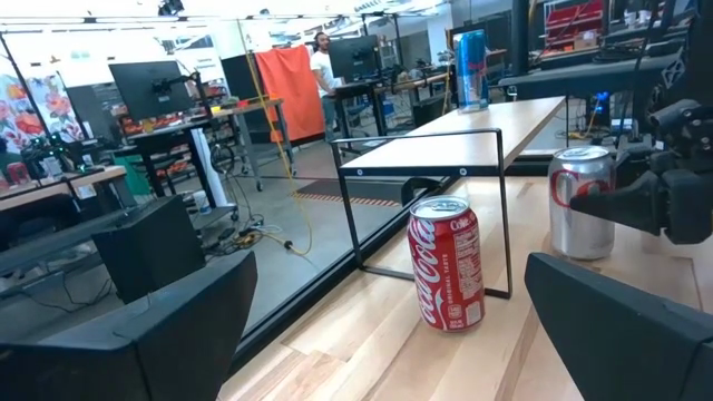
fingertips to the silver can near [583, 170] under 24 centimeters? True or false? false
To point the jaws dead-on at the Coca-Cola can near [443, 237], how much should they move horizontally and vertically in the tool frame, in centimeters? right by 6.1 centimeters; down by 7.7 centimeters
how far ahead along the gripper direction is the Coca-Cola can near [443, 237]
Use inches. ~7.3 inches
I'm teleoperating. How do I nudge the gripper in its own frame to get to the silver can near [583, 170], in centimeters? right by 22.5 centimeters; down by 4.0 centimeters; forward by 27.2 centimeters
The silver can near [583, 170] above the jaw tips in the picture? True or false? true
